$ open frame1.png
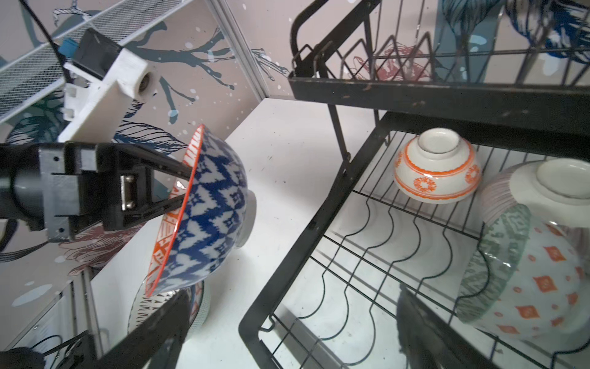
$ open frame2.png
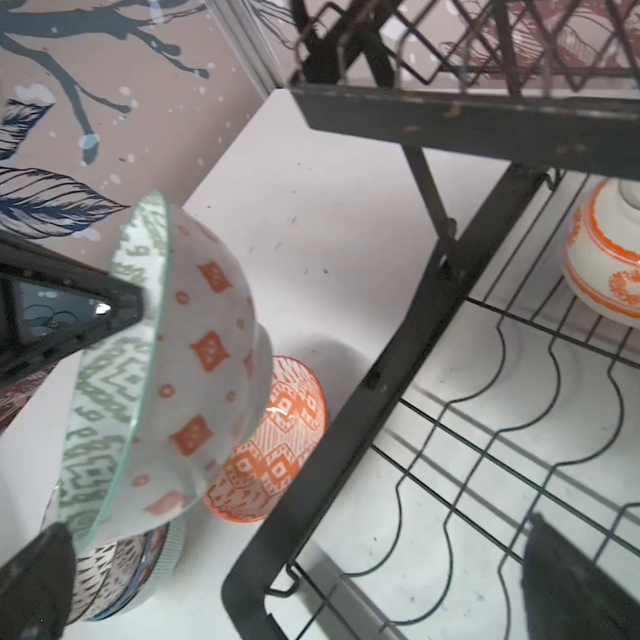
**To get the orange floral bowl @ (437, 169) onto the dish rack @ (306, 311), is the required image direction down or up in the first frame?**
down

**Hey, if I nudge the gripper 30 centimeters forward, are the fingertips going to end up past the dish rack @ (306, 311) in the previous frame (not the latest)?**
yes

